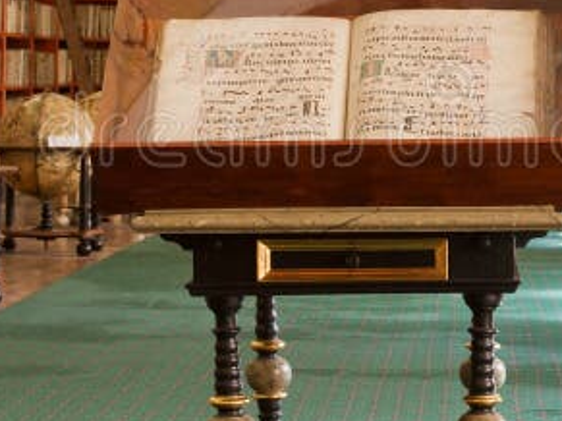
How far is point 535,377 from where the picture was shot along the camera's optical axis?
25.4 feet

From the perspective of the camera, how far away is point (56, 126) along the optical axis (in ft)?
42.1

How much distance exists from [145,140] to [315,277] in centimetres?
53

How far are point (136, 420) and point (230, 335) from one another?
2.67 meters

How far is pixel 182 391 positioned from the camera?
7440 millimetres

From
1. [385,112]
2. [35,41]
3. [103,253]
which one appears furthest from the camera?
[35,41]

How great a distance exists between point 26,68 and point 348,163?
16.5 metres

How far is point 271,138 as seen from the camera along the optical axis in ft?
12.9

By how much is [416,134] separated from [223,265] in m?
0.59

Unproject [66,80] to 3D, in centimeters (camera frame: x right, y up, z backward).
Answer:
(-279, 170, -2164)

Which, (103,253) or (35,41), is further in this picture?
(35,41)

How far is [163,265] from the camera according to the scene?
12461 mm

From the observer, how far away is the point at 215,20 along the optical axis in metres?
4.21

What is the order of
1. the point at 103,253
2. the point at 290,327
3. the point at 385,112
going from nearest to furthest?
1. the point at 385,112
2. the point at 290,327
3. the point at 103,253

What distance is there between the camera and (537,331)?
921cm

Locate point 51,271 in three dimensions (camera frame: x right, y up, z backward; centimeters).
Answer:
(-166, -44, -1209)

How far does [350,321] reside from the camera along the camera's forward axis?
9617 millimetres

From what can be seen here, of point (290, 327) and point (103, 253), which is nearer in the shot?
point (290, 327)

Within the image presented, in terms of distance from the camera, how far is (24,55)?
19931mm

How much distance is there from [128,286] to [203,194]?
732 centimetres

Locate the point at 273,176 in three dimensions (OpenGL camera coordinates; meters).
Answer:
(-0.02, 0.08, -3.94)

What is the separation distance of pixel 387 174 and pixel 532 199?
0.35 m
